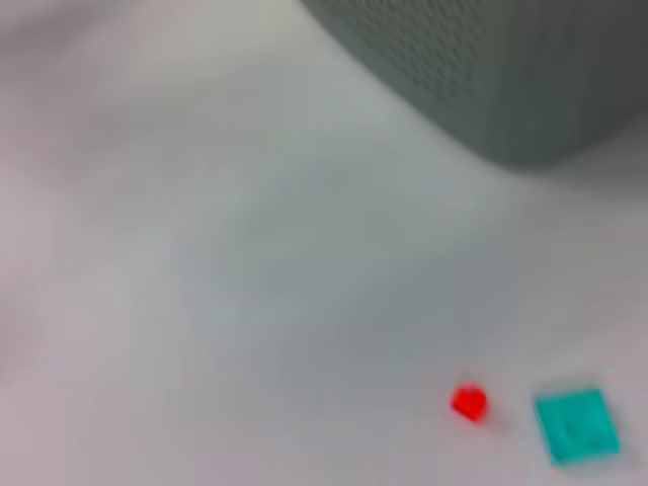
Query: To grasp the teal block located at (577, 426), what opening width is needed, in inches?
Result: My estimate is 1.4in.
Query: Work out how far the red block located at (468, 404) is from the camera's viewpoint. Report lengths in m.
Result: Roughly 0.316m from the viewpoint.
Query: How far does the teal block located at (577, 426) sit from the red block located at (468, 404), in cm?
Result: About 5.2cm, straight-line.
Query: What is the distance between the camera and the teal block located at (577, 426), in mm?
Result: Looks like 302mm.
